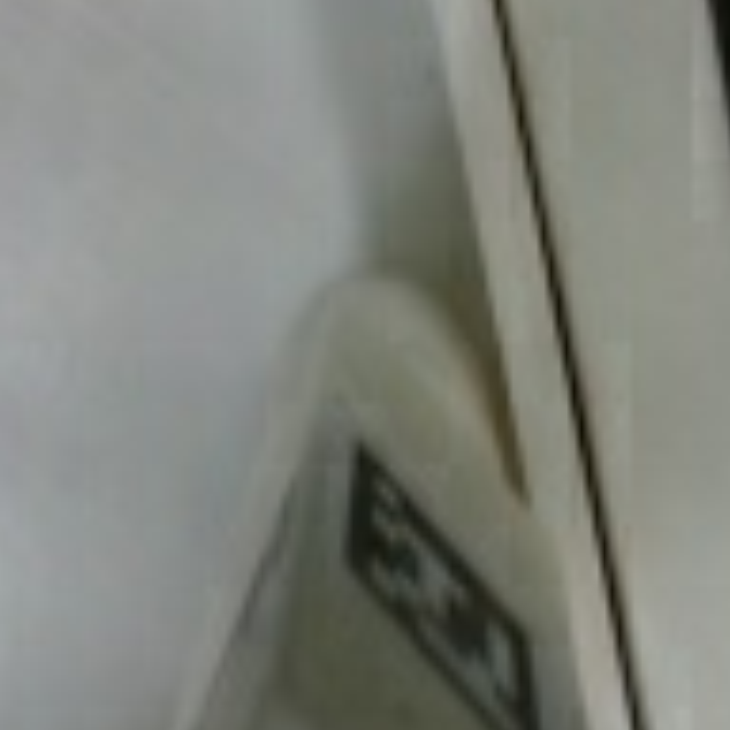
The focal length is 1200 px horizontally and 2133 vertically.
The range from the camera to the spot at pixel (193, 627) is 6.6 in.
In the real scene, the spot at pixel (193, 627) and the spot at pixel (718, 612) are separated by 2.8 in, point to point.
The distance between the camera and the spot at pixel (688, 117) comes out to 5.1 in.
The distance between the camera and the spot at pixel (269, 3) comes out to 6.1 in.
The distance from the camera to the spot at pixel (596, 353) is 5.3 in.
